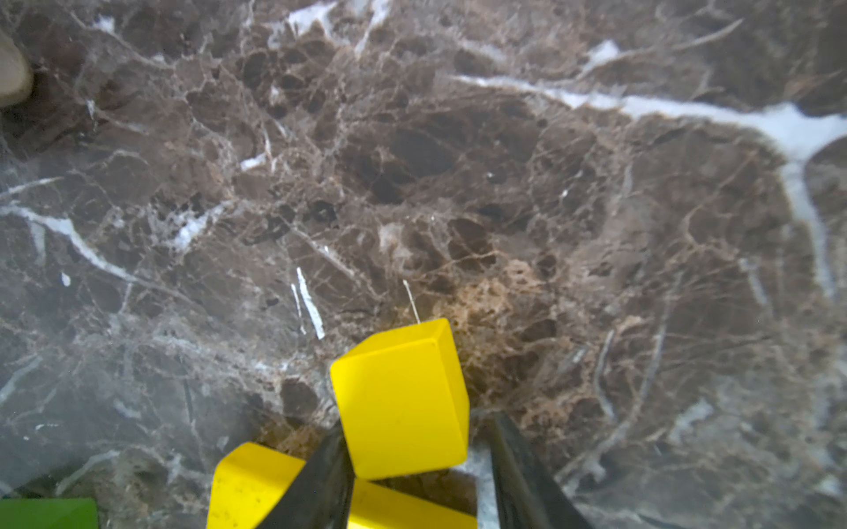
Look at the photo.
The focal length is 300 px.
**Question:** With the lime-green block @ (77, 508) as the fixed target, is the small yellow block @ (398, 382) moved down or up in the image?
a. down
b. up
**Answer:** a

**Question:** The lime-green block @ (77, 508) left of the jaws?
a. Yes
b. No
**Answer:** a

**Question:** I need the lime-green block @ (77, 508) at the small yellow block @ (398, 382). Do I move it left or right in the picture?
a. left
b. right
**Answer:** b

